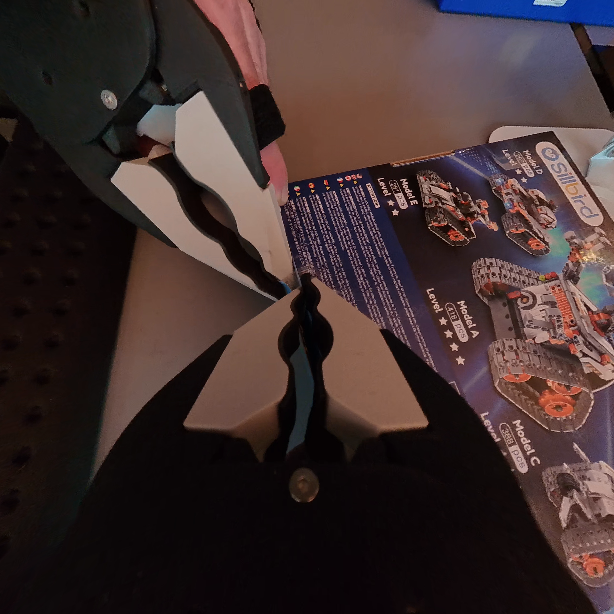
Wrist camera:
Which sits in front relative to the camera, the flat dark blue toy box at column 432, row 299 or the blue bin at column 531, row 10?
flat dark blue toy box
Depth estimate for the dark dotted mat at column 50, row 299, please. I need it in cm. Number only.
17.1
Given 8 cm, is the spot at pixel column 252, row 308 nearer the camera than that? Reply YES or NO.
NO
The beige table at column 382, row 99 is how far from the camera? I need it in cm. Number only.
27.5
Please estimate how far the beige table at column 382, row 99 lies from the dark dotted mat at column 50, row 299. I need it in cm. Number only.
34.6
